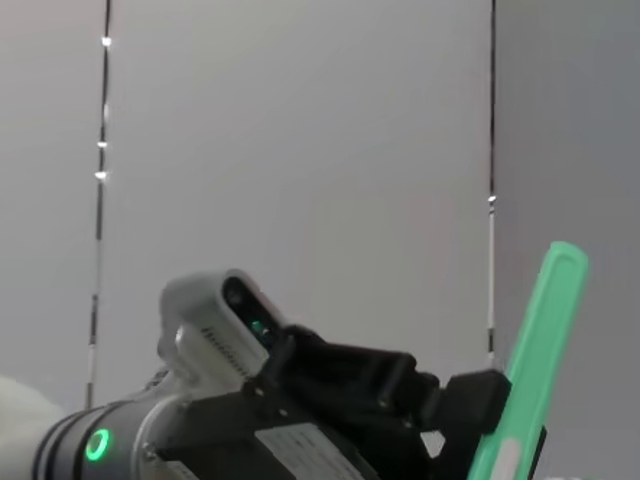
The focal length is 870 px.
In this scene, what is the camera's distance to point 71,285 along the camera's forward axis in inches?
31.06

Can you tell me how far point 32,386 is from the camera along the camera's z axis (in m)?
0.772

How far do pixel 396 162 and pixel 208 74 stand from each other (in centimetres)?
20.5

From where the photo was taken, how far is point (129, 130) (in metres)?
0.819

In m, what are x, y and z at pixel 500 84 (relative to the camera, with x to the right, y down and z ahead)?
(0.189, -0.163, 0.914)

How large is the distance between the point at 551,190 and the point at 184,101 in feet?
1.176

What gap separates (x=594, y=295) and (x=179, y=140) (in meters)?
0.406

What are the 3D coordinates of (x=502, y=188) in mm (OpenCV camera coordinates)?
(192, -54, 915)

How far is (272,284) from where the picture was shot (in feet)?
2.767

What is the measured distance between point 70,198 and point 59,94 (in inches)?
3.67

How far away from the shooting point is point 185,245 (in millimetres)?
823

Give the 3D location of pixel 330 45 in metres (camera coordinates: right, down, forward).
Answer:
(0.011, -0.194, 0.881)

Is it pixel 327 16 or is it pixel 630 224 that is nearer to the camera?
pixel 630 224

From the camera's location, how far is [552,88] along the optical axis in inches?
32.72

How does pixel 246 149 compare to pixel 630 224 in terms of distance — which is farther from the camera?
pixel 246 149

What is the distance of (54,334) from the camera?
0.781 meters

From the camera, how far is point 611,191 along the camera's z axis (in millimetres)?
752

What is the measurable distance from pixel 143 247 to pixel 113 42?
190 millimetres

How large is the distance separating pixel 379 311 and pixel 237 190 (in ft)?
0.609

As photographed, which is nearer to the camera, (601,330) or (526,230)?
(601,330)

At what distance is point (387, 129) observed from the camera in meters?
0.894
